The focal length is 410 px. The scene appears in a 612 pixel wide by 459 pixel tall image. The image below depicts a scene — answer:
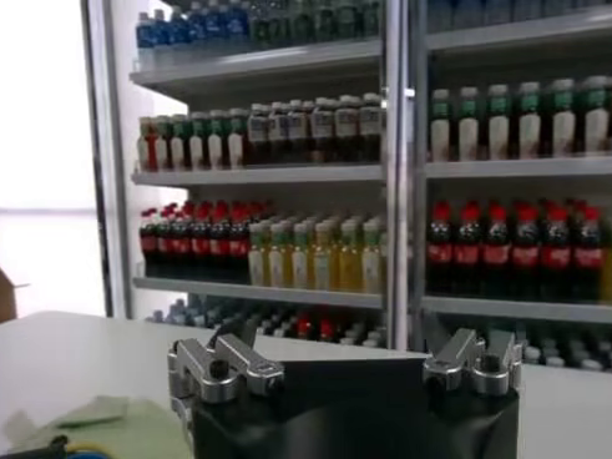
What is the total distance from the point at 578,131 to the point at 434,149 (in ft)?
1.164

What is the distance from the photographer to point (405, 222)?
101.1 cm

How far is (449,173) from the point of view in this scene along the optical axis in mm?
1071

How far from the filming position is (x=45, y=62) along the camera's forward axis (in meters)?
2.425

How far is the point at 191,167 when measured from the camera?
4.639ft

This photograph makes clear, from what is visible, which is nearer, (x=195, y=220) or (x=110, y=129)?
(x=195, y=220)

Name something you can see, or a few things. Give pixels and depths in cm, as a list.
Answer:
- green shirt [102,422]: 47.0 cm

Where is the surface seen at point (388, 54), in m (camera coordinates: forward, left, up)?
(0.970, -0.196, 0.414)

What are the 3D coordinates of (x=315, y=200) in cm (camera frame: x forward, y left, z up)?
(154.1, -4.0, 10.8)

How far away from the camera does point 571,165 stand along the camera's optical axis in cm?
95.6

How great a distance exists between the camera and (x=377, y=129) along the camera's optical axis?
1.157m

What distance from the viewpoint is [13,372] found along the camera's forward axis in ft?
2.003

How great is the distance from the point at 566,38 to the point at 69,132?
245.7 cm

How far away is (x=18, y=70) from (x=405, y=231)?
2.611 meters

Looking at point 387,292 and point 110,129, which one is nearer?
point 387,292

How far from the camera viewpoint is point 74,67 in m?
2.352

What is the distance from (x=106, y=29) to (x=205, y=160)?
52.20 inches

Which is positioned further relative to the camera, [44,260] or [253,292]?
[44,260]
